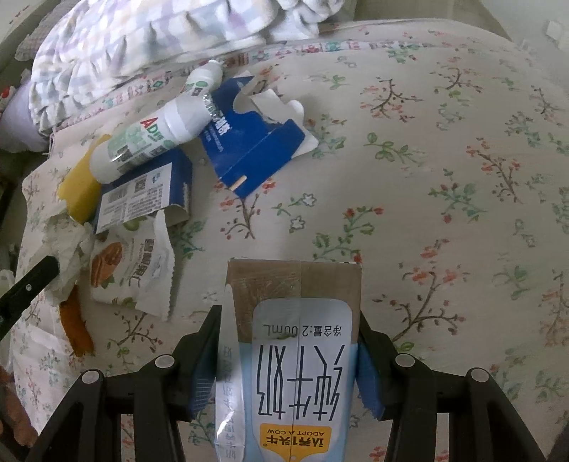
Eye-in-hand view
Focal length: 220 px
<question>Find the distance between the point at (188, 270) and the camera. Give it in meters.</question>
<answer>approximately 0.165 meters</answer>
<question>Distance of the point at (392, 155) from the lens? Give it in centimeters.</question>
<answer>approximately 16.0 centimeters</answer>
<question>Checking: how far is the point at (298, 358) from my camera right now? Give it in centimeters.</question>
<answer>approximately 8.0 centimeters</answer>
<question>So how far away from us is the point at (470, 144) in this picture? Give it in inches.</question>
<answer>approximately 5.9 inches</answer>
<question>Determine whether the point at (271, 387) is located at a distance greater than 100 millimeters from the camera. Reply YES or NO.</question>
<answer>NO</answer>
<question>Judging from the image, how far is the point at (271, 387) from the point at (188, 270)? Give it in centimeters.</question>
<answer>approximately 11.2 centimeters</answer>
